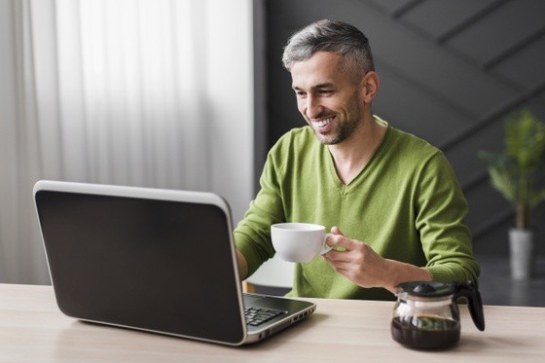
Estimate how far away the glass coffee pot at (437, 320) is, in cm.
124.9
